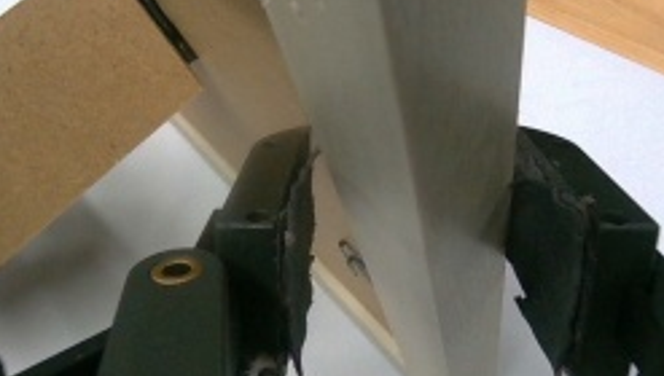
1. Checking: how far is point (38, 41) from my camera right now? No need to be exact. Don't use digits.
sixteen centimetres
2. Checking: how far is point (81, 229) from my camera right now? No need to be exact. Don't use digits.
twenty-seven centimetres
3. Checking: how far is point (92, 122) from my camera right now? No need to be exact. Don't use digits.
eighteen centimetres
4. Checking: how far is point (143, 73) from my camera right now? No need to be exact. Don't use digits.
eighteen centimetres
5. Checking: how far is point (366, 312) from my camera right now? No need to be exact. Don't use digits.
twenty-two centimetres
